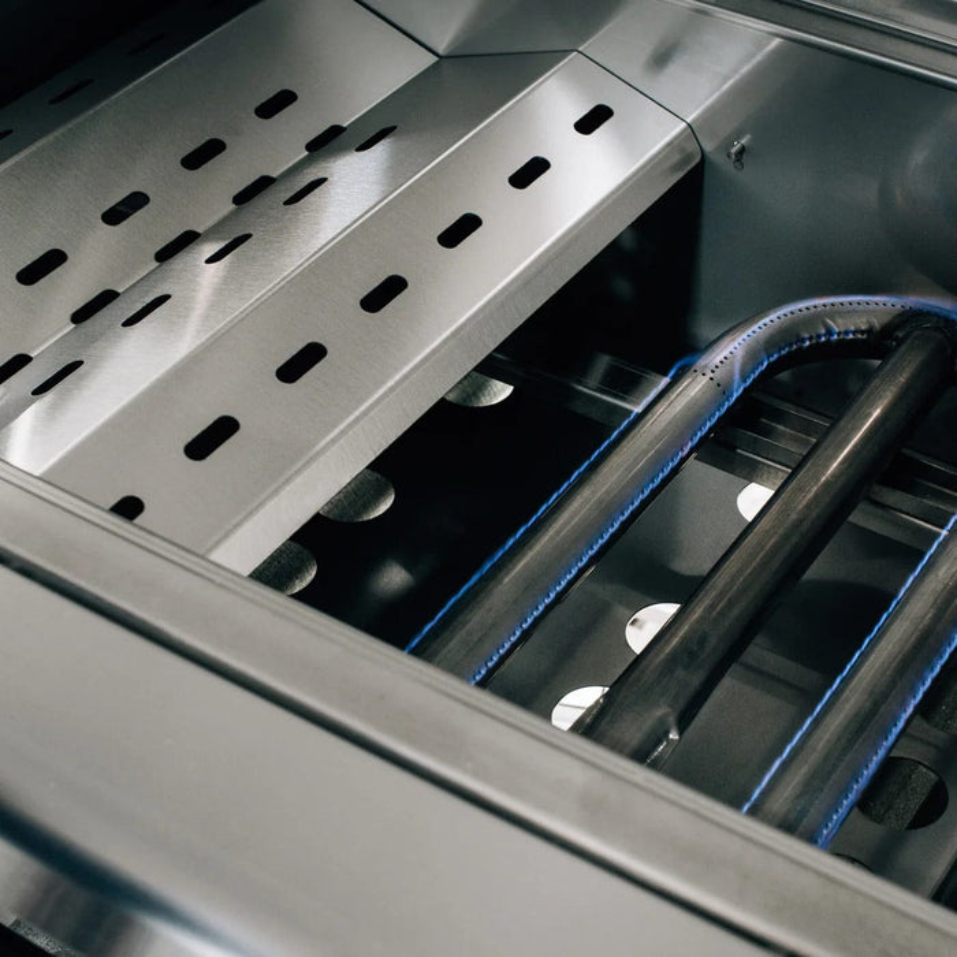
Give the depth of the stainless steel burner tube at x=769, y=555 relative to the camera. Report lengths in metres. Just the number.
0.933
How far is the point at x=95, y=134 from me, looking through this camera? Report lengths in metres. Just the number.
1.027
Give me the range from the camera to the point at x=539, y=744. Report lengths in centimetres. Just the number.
65.6
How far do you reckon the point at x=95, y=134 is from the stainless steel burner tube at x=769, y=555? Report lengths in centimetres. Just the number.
36.6
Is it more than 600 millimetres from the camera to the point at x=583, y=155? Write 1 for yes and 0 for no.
1
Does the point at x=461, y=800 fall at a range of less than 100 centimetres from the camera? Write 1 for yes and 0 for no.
1
